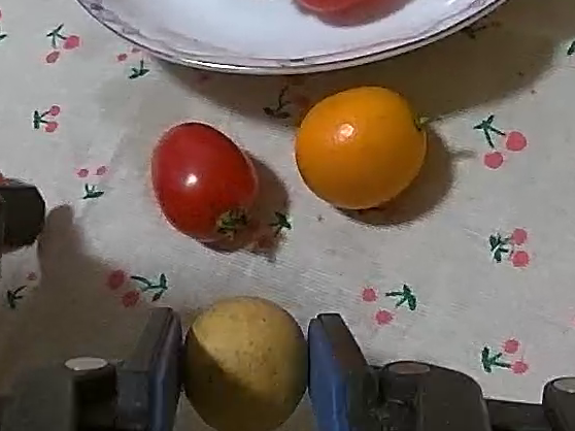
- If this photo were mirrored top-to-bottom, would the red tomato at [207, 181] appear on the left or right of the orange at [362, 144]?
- Left.
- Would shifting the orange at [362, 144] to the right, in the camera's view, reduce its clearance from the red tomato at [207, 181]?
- No.
